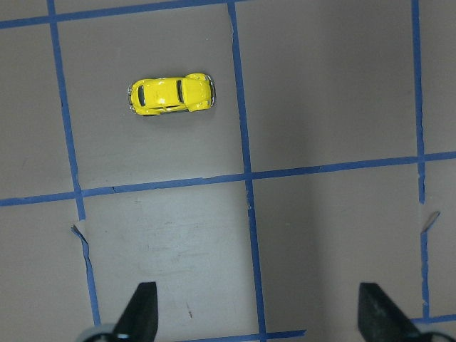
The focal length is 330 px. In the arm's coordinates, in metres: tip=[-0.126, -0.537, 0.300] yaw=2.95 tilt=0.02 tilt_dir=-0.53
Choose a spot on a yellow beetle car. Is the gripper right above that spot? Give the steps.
Yellow beetle car: at (152, 96)
Where the gripper would land: (242, 191)
Gap right in the picture ~ -0.116 m
Gap up in the picture ~ 0.128 m
Picture right, in the arm's axes = (cos(yaw), sin(yaw)) = (cos(2.95), sin(2.95)) = (-0.982, 0.190)
Picture up, in the arm's axes = (-sin(yaw), cos(yaw)) = (-0.190, -0.982)
Move = gap right * picture right + gap up * picture up = -0.116 * (-0.982, 0.190) + 0.128 * (-0.190, -0.982) = (0.090, -0.148) m
Goal = tip + move = (-0.126, -0.537) + (0.090, -0.148) = (-0.036, -0.685) m
Length of the move = sqrt(0.090**2 + (-0.148)**2) = 0.173 m
Lined up (within 0.02 m)? 0.173 >= 0.02, so no
